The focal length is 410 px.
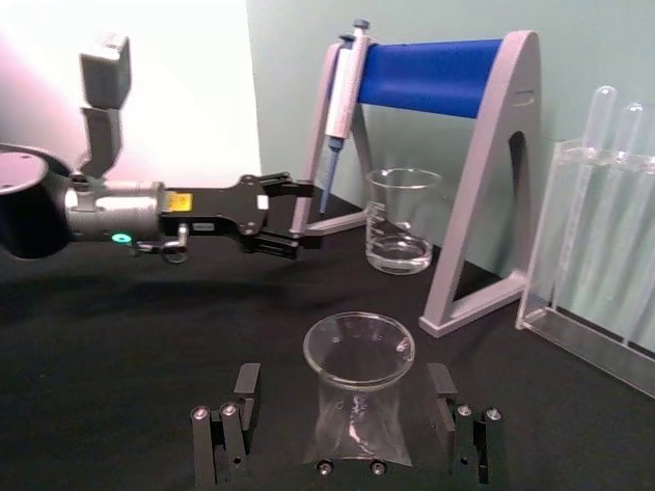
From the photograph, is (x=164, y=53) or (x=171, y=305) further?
(x=164, y=53)

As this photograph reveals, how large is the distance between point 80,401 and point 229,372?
121 millimetres

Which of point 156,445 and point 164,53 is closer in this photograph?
point 156,445

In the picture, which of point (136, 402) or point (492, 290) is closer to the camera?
point (136, 402)

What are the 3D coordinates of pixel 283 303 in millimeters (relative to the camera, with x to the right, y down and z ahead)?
(-49, 65, 460)

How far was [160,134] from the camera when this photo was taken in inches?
36.46

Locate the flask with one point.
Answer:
(360,396)

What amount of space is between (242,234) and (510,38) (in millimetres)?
278

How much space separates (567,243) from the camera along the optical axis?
0.376m

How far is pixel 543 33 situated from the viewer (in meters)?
0.403

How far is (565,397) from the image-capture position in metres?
0.331

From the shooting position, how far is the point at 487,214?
1.687 ft

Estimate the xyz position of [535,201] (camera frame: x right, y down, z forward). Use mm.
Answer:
(214, -45, 421)

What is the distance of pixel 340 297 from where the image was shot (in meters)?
0.472

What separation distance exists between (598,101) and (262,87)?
767 mm

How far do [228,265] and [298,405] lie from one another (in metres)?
0.266

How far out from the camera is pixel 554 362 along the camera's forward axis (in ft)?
1.210

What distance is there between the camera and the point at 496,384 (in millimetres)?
345
